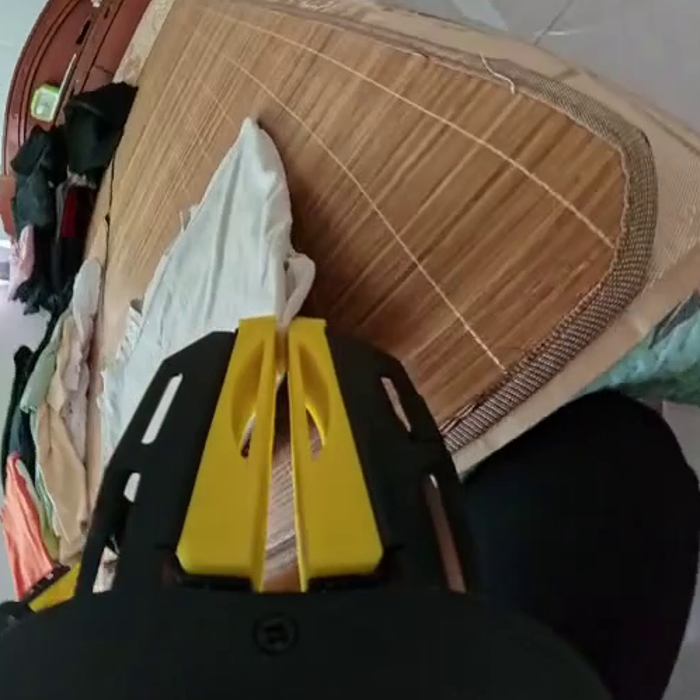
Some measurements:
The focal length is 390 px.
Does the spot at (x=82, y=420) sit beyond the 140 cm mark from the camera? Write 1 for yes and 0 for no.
0
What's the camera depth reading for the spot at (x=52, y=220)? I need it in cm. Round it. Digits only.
145
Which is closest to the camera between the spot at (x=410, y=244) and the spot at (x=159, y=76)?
spot at (x=410, y=244)
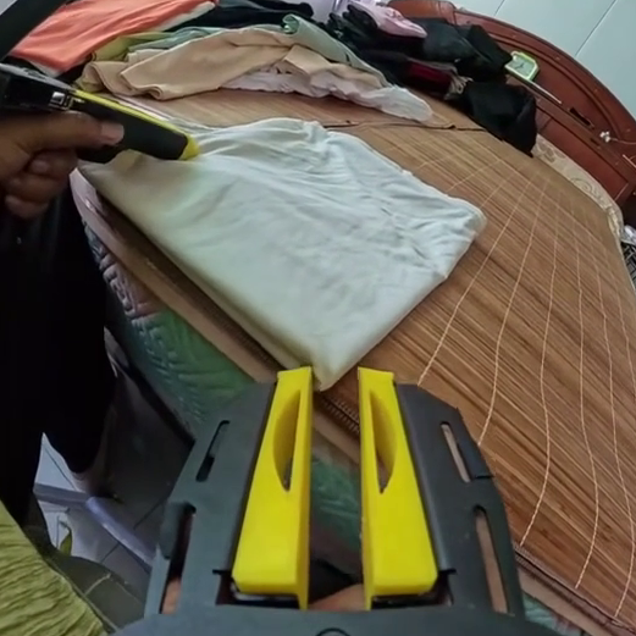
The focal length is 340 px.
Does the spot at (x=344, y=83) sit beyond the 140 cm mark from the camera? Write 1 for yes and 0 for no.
0
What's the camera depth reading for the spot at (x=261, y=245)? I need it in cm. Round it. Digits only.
26
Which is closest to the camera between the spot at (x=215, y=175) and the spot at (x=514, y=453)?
spot at (x=514, y=453)
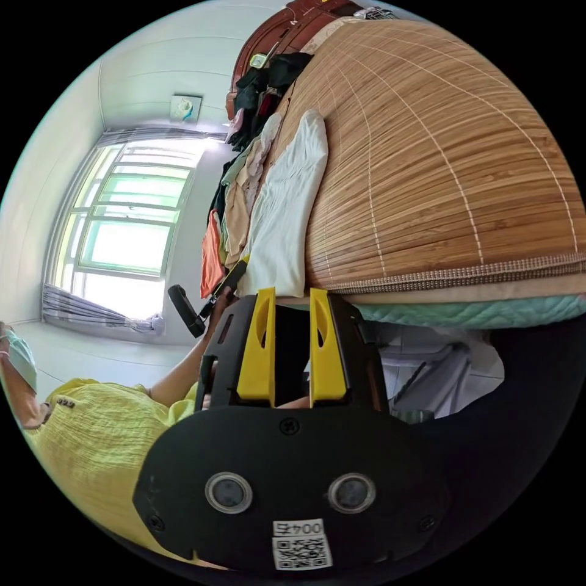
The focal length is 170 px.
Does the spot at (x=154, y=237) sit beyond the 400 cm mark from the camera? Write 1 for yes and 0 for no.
0
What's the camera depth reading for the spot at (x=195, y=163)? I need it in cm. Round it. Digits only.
183
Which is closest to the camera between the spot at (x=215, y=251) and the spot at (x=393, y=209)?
spot at (x=393, y=209)
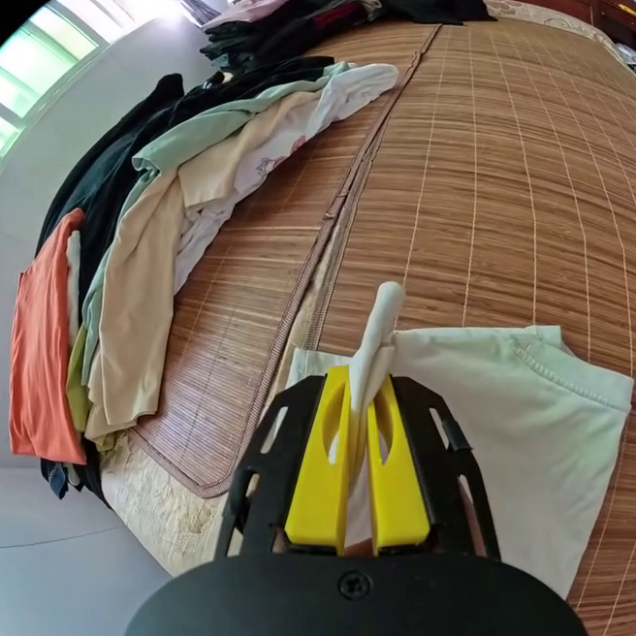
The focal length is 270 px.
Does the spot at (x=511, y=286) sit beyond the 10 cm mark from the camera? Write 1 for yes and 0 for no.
1
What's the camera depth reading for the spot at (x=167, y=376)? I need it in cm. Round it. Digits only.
38
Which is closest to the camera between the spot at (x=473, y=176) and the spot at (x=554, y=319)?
spot at (x=554, y=319)
